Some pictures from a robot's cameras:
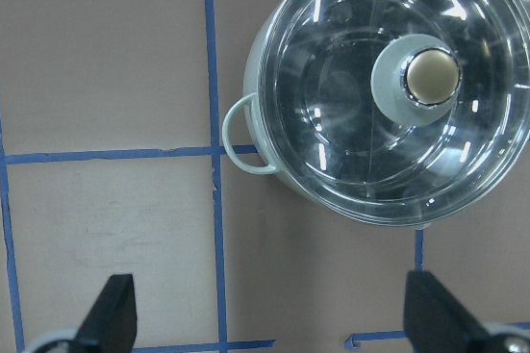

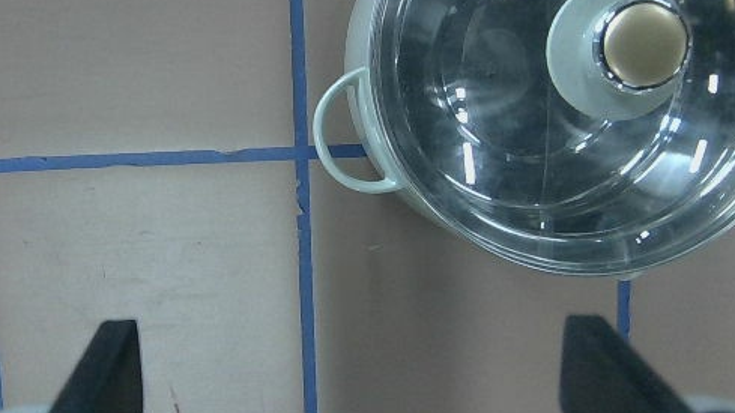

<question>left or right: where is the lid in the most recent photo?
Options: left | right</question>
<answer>right</answer>
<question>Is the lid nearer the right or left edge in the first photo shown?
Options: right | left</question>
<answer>right</answer>
